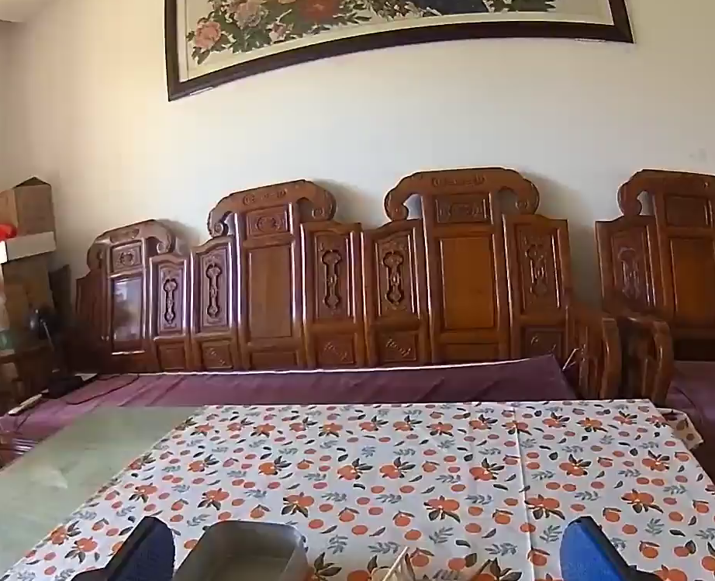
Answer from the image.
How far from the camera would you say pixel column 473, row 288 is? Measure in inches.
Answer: Around 61.3 inches.
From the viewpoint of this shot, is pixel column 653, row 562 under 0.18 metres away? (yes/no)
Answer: No.
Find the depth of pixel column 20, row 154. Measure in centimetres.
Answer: Around 213.1 centimetres.
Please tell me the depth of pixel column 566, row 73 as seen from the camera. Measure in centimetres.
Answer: Around 146.5 centimetres.
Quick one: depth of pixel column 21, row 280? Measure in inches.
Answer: Around 71.5 inches.
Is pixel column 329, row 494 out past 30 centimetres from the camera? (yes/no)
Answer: Yes.
